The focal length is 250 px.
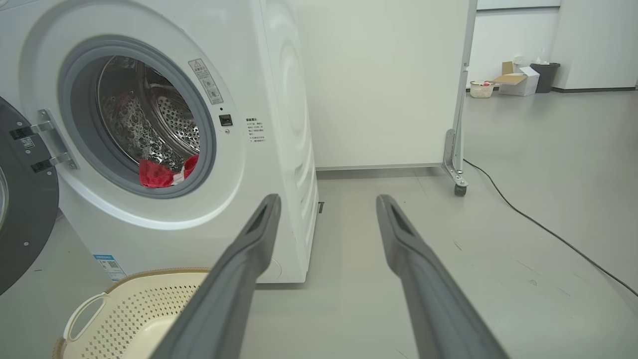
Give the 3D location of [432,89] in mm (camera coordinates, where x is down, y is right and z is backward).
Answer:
(-351, 448, -949)

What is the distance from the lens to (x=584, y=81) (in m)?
2.211

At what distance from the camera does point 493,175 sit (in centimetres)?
110.5

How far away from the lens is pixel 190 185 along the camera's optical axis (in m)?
0.530

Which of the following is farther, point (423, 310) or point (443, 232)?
point (443, 232)

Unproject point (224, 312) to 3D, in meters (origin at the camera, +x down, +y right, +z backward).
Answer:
(0.032, -0.022, -0.057)

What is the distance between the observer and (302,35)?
0.893 m

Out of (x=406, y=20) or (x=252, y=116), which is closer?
(x=252, y=116)

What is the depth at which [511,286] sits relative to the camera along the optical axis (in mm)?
605

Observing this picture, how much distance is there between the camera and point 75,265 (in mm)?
794

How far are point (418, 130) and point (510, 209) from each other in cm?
45.2

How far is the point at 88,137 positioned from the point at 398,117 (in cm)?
99.0

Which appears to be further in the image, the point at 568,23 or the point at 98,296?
the point at 568,23

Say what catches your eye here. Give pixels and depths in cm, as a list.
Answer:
- clothes [161, 173]: 61.0 cm

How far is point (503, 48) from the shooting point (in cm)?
256.1

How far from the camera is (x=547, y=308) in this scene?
540 millimetres

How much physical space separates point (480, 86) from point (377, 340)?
2.847 meters

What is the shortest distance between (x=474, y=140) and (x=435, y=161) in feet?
1.953
